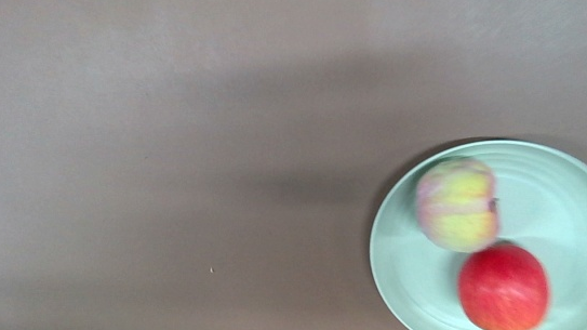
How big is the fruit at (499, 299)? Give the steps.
Physical size ≈ 7.8 cm
Opposite edges: (486, 329), (522, 248)
Apparent size = √((522 − 486)² + (329 − 248)²) = 89 px
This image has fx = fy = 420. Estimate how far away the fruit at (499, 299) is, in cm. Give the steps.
Depth = focal length × physical size ÷ apparent size = 420 × 7.8 ÷ 89 = 36.8 cm
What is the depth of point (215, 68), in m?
0.417
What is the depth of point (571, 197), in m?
0.358
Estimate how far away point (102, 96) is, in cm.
46.3
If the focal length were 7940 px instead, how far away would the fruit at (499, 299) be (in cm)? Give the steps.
Depth = focal length × physical size ÷ apparent size = 7940 × 7.8 ÷ 89 = 695.9 cm
